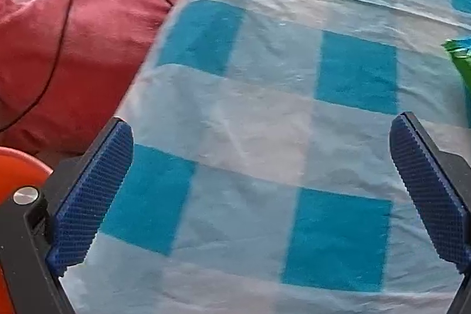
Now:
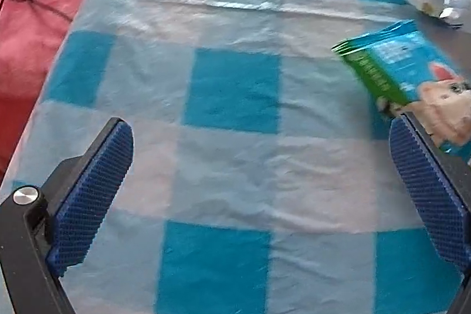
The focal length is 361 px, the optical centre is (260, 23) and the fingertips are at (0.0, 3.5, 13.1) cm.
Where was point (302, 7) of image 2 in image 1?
[410, 8]
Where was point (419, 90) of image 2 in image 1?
out of view
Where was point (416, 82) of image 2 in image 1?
out of view
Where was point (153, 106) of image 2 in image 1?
[287, 79]
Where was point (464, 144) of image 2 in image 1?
out of view
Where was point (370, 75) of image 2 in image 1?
out of view
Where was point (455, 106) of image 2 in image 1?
out of view
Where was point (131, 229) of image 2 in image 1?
[264, 197]
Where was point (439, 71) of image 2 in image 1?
out of view
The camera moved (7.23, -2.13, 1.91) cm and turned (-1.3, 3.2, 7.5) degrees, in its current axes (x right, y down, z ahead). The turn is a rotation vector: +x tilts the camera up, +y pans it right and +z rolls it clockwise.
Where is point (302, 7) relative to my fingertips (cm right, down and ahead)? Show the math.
Same point in image 1: (410, 8)
Lens distortion: too large to triangulate
Depth ~ 26.0 cm
Right of the camera = (x - centre x) * depth / focal length = (302 - 260) * 26.0 / 361 = 3.0 cm
Down from the camera = (y - centre y) * depth / focal length = (7 - 23) * 26.0 / 361 = -1.2 cm
Offset = (right, down, depth) - fingertips = (3.0, -1.2, 26.0) - (0.0, 3.5, 13.1) = (3.0, -4.7, 12.9) cm
Between the fingers? no
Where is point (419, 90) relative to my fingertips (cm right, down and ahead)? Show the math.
Same point in image 1: out of view, so can't triangulate
Depth ~ 19.0 cm
Right of the camera ~ 9.1 cm
Down from the camera ~ 3.8 cm
Offset = (right, down, depth) - fingertips = (9.1, 3.8, 19.0) - (0.0, 3.5, 13.1) = (9.1, 0.3, 5.9) cm
Between the fingers? no
